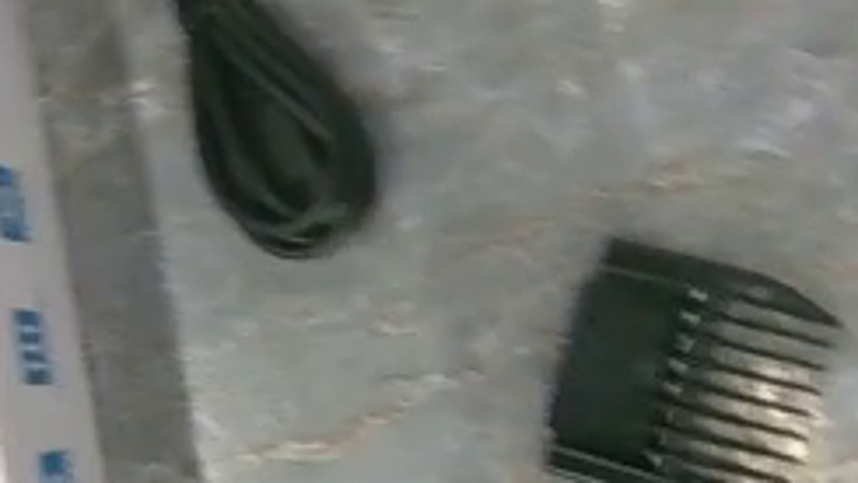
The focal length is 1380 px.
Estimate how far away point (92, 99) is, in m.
0.31
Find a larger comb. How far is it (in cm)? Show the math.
Location: (695, 358)
Edge pixels: (564, 349), (814, 416)
Span in the image = √((814 − 564)² + (416 − 349)²) = 259 px
True span ≈ 5.2 cm
Distance from the camera = focal length × true span ÷ span in the image = 1380 × 5.2 ÷ 259 = 27.7 cm
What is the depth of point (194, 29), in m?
0.29
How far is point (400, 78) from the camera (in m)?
0.29
